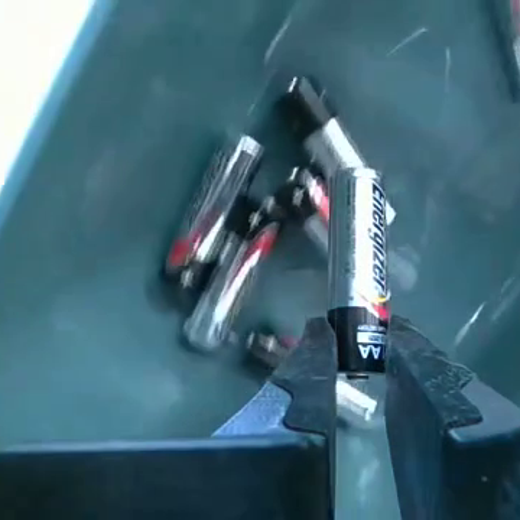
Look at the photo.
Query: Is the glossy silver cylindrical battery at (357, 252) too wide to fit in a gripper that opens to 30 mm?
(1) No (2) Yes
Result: (1) No
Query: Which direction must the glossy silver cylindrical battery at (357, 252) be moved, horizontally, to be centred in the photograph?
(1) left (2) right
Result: (1) left
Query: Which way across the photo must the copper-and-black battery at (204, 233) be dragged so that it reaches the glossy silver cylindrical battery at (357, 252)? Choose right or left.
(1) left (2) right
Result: (2) right
